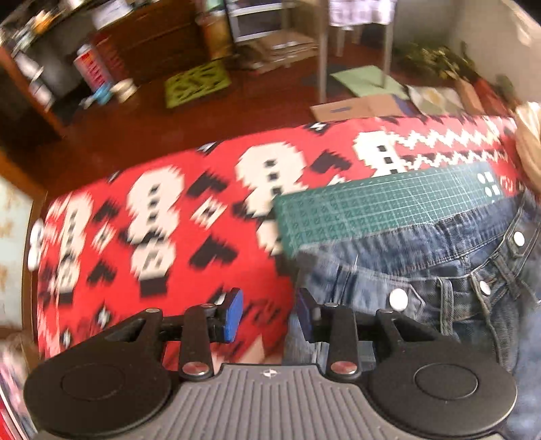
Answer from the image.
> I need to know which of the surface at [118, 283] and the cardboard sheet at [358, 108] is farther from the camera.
the cardboard sheet at [358, 108]
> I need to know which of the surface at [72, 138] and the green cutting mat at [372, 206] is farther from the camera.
the surface at [72, 138]
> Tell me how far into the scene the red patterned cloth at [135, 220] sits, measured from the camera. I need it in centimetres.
24.1 centimetres
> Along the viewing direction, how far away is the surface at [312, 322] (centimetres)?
9.9 centimetres
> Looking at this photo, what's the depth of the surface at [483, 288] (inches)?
6.5 inches
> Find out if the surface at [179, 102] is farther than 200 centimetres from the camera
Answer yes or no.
no
